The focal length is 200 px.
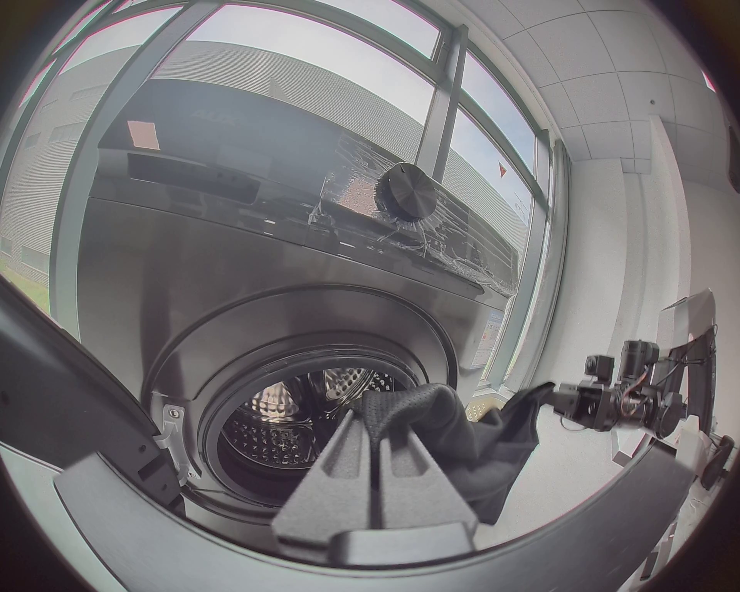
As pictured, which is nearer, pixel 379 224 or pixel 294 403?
pixel 379 224

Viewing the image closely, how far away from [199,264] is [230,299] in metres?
0.037

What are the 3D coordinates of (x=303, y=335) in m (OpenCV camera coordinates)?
(-0.063, 0.039, 0.184)

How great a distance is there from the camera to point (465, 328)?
28.8 centimetres

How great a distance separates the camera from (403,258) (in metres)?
0.202

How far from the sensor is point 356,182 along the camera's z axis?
6.42 inches

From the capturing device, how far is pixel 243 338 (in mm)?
157

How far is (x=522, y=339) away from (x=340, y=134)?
7.340 feet

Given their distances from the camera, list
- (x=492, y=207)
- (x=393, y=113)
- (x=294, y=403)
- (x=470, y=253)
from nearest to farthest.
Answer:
(x=470, y=253) < (x=294, y=403) < (x=393, y=113) < (x=492, y=207)

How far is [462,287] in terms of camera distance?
257 mm

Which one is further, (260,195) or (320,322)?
(320,322)

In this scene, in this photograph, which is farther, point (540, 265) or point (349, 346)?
point (540, 265)

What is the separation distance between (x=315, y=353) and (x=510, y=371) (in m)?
2.239

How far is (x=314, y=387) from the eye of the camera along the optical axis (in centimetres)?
54.0

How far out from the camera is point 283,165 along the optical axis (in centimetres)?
13.1

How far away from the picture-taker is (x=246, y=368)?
6.40 inches

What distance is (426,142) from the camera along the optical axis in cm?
88.9

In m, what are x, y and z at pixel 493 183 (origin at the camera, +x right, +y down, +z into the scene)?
(0.927, -0.835, 1.225)

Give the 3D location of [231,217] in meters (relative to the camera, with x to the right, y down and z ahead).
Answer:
(-0.104, -0.059, 0.127)

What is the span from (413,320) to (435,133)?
111.3cm

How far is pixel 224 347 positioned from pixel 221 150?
0.161 meters

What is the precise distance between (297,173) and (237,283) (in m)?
0.099

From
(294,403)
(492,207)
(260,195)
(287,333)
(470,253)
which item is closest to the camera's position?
(260,195)
